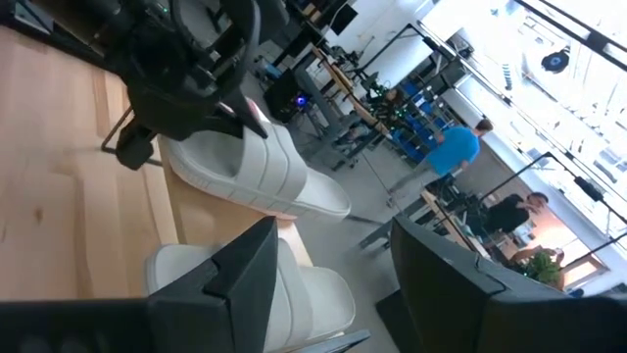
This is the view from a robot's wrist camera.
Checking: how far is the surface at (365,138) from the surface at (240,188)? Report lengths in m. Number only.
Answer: 3.68
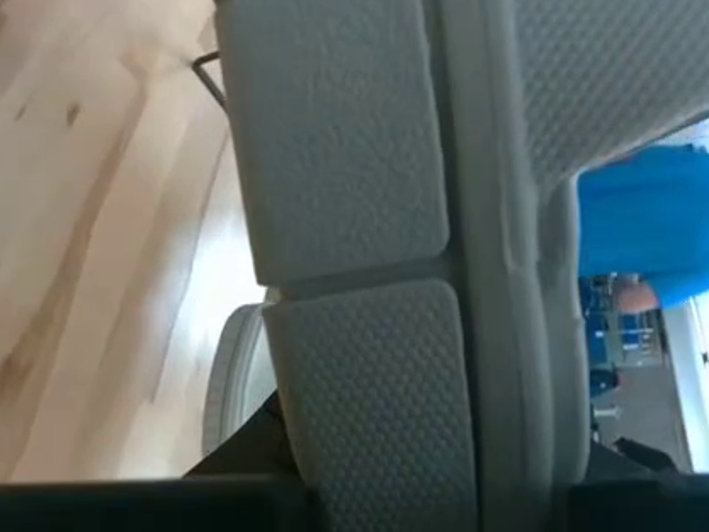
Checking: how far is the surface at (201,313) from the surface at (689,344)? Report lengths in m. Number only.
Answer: 5.25
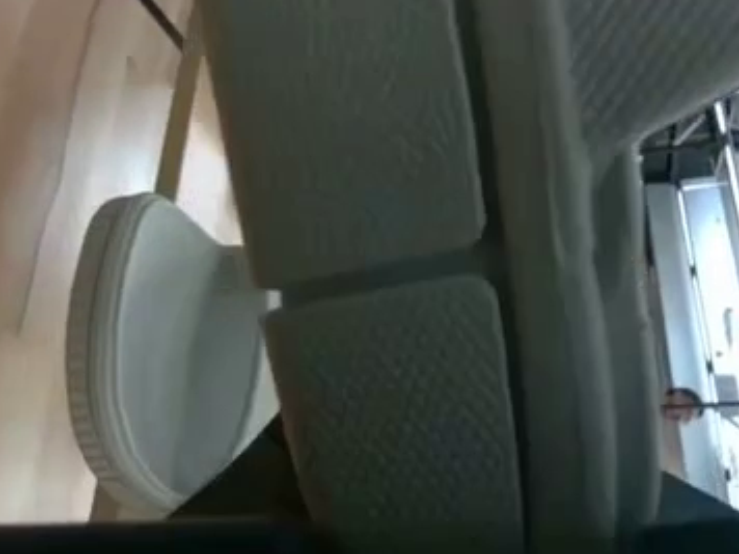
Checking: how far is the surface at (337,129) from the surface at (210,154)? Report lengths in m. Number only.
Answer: 0.27
